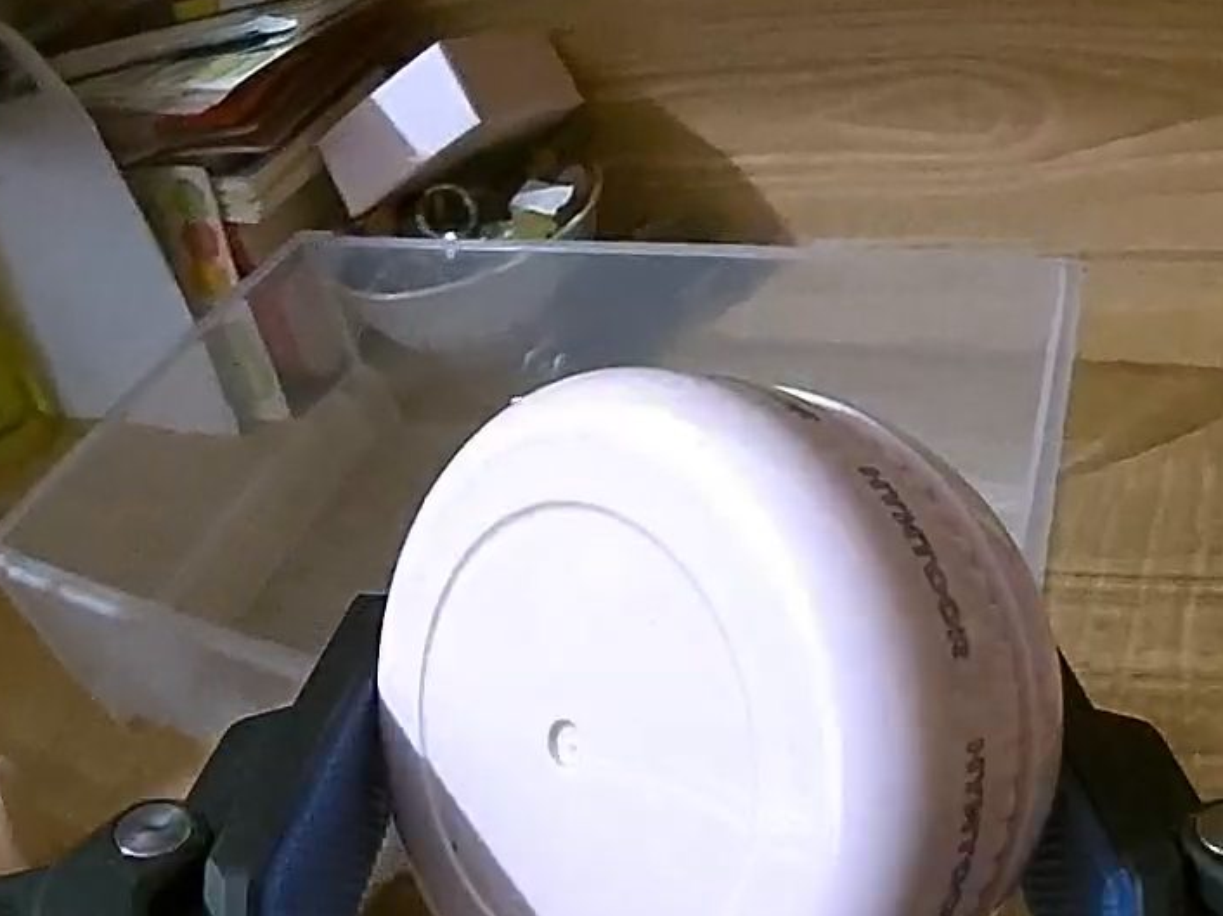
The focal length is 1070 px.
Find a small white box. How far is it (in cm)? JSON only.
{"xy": [485, 90], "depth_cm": 35.5}
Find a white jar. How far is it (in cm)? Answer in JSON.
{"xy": [716, 669], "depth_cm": 7.3}
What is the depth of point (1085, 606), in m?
0.259
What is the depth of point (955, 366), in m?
0.286
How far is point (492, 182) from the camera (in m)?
0.382
